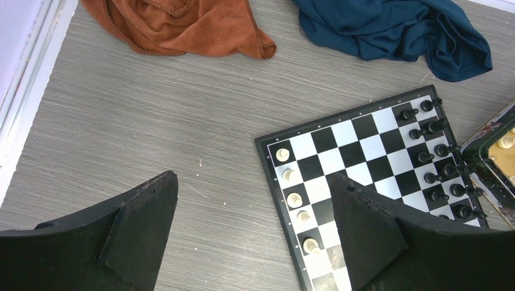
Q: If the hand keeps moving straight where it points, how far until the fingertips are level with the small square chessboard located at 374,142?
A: Roughly 163 millimeters.
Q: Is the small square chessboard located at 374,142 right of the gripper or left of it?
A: Right.
